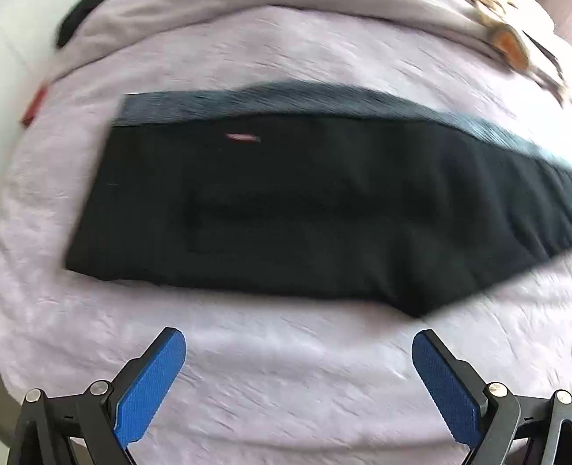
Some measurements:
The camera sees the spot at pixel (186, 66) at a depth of 28.8 cm.
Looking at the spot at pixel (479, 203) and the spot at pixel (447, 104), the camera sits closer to the spot at pixel (479, 203).
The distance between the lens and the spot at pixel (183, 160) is 23.8 cm.
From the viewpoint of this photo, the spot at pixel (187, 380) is 18.8 cm away.
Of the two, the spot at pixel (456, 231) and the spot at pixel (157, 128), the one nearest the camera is the spot at pixel (456, 231).
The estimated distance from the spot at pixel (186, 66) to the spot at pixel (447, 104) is 34.3 cm.
